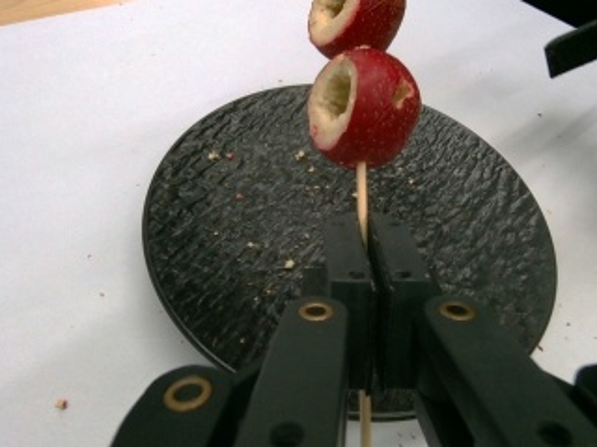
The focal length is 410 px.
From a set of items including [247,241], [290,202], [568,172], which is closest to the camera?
[247,241]

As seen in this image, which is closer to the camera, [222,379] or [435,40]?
[222,379]

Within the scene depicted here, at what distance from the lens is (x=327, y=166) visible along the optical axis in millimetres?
242

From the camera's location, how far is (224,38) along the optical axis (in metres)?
0.337

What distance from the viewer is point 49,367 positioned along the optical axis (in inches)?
6.69

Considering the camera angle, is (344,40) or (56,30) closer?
(344,40)

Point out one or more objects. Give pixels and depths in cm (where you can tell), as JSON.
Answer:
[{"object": "plate", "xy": [224, 215], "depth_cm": 20.8}, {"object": "thin wooden skewer", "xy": [360, 190]}]

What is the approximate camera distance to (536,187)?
26.3 cm

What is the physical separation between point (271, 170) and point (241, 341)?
0.105 metres

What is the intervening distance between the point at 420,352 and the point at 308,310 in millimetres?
22

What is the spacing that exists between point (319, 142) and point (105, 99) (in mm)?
228

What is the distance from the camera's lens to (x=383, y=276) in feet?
0.262

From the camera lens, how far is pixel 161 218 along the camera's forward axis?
194 millimetres

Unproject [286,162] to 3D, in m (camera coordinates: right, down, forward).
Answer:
(-0.007, -0.036, 0.238)

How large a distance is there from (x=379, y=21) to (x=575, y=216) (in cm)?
21.8

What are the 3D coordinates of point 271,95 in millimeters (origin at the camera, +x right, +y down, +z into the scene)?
(-17, -82, 260)

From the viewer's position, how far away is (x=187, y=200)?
0.206m

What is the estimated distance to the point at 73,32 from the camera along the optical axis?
32.2cm
